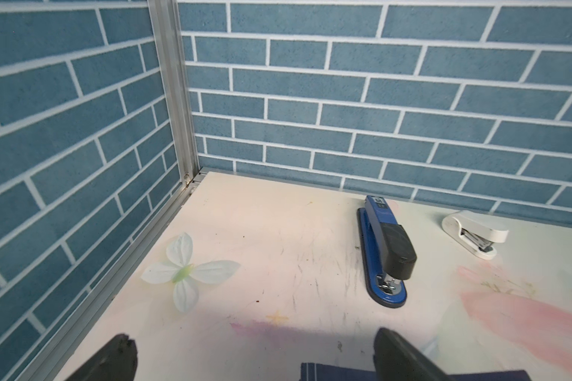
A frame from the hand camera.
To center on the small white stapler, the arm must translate right.
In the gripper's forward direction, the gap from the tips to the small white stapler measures 20.3 centimetres.
